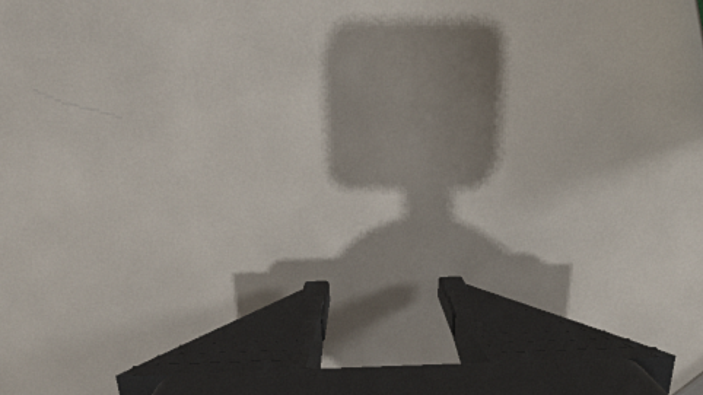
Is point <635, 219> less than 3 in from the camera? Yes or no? no
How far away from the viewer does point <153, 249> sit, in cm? 14.4
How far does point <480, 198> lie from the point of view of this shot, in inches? 5.4
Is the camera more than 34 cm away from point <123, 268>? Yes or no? no
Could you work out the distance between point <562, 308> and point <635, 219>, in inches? 1.4
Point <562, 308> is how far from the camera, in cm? 14.5
